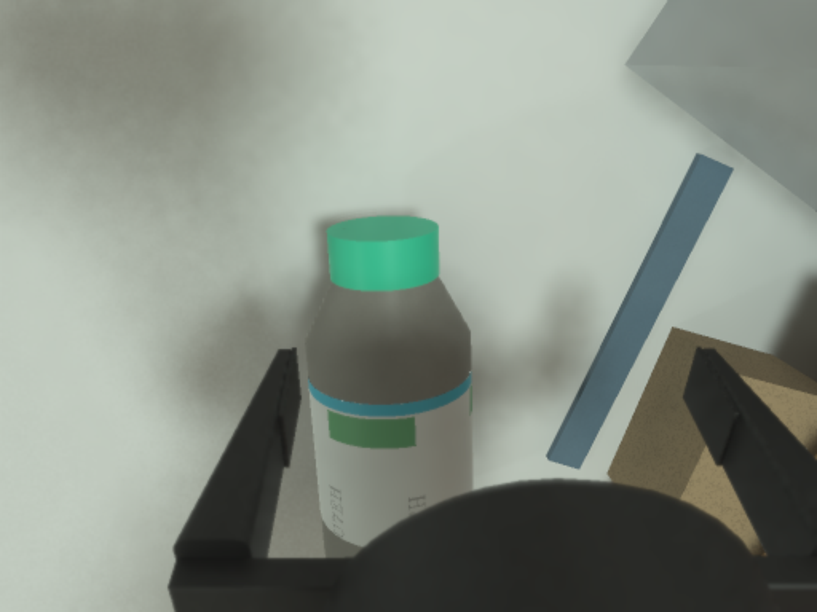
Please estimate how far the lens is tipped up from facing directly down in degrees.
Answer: 21 degrees
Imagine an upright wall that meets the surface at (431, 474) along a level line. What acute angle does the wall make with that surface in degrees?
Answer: 71 degrees
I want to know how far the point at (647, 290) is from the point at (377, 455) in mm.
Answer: 106 mm
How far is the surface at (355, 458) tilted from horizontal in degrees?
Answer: 33 degrees
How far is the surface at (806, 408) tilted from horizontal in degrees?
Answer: 0 degrees
